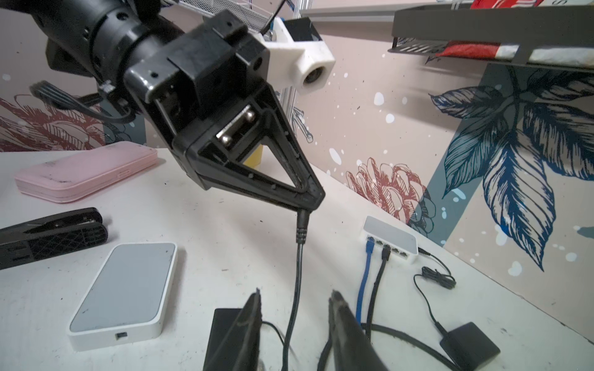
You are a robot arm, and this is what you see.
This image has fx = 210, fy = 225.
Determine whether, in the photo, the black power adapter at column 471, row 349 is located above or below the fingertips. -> below
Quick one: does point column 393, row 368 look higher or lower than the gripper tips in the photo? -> lower
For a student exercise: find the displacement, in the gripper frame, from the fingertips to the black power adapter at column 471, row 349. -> right by 20.1cm / down by 17.8cm / forward by 6.7cm
